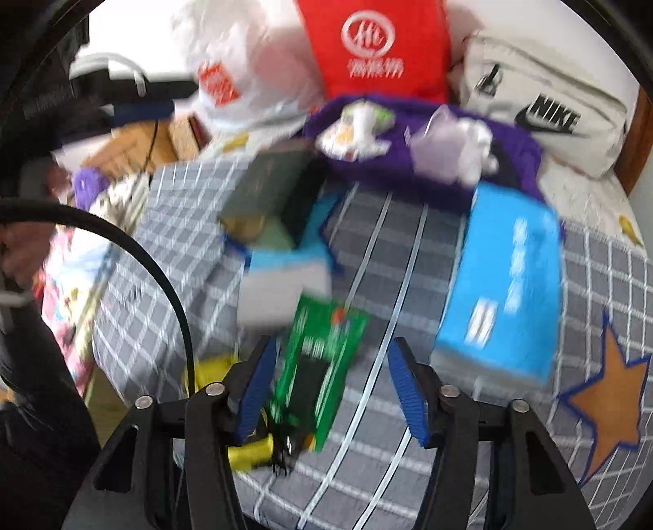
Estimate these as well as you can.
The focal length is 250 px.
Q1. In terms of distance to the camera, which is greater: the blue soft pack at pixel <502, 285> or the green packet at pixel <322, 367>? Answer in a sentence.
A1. Depth comparison of the blue soft pack at pixel <502, 285> and the green packet at pixel <322, 367>: the farther is the green packet.

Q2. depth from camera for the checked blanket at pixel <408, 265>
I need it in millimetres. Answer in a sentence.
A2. The z-distance from the camera to the checked blanket at pixel <408, 265> is 229 millimetres.

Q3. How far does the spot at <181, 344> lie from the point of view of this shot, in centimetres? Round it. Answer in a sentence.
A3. The depth of the spot at <181, 344> is 23 centimetres.

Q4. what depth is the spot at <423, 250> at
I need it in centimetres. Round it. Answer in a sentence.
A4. The spot at <423, 250> sits 23 centimetres from the camera.

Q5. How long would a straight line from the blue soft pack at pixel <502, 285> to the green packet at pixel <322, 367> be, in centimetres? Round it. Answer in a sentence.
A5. A string stretched from the blue soft pack at pixel <502, 285> to the green packet at pixel <322, 367> would measure 14 centimetres.

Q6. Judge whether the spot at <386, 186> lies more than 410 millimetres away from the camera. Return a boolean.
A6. false

